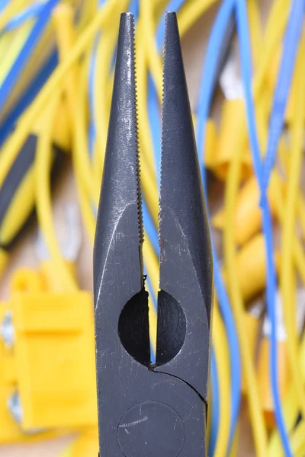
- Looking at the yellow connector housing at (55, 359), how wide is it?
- approximately 17 millimetres
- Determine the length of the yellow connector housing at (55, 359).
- approximately 29 millimetres
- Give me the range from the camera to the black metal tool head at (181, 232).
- approximately 145 millimetres
